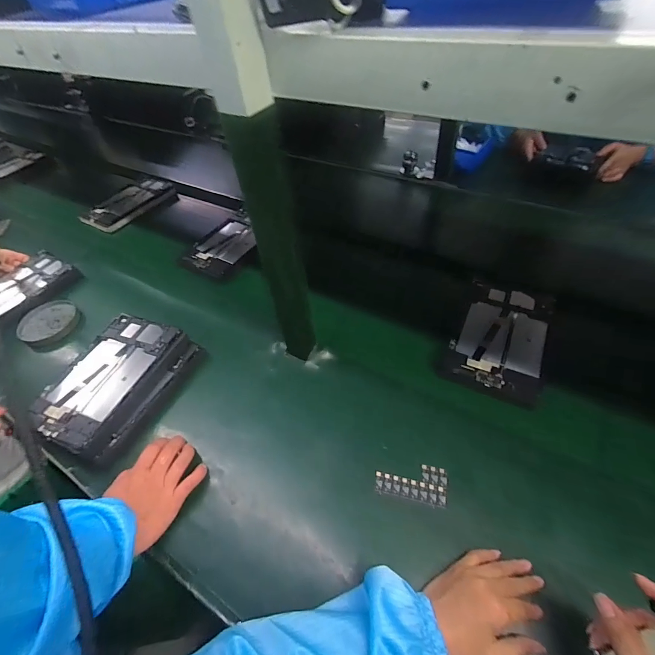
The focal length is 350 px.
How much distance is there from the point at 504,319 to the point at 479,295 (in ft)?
0.236

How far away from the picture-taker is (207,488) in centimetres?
50.7

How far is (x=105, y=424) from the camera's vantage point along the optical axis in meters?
0.540

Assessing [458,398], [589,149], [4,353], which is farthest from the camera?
[589,149]

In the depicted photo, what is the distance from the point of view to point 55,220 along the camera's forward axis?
3.481 ft

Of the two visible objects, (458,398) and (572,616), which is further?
(458,398)

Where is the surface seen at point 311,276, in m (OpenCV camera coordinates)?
(-0.063, -0.200, 1.392)

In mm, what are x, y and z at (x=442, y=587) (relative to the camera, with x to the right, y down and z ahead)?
(123, 278, 379)

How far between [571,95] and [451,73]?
0.083 m

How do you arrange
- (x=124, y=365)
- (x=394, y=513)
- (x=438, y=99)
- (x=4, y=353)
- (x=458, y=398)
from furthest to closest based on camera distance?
1. (x=4, y=353)
2. (x=124, y=365)
3. (x=458, y=398)
4. (x=394, y=513)
5. (x=438, y=99)

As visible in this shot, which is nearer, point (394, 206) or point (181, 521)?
point (181, 521)

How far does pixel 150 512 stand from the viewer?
1.508 feet

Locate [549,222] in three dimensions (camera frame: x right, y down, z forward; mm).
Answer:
(705, -334, 1124)

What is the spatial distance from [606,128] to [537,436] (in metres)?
0.468

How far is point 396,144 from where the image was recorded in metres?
1.245

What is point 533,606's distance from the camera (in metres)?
0.374

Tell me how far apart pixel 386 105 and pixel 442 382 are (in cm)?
41.5

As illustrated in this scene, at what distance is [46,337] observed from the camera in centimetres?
73.2

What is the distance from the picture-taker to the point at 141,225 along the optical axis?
3.490 feet

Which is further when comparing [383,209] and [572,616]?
[383,209]

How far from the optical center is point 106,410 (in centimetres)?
55.0

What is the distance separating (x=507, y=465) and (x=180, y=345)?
55.0 centimetres

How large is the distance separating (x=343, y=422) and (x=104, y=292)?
630mm
